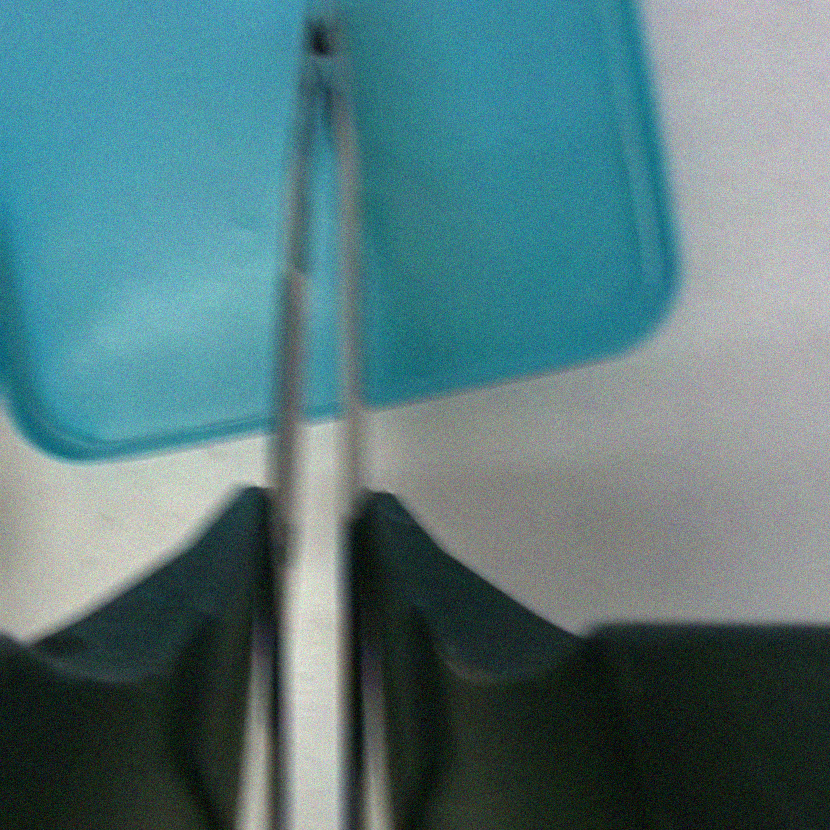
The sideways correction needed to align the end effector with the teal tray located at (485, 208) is 4.5 centimeters right.
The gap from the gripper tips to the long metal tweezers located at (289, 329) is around 7.2 centimeters.
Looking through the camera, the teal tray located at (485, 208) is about 20.4 centimeters away.
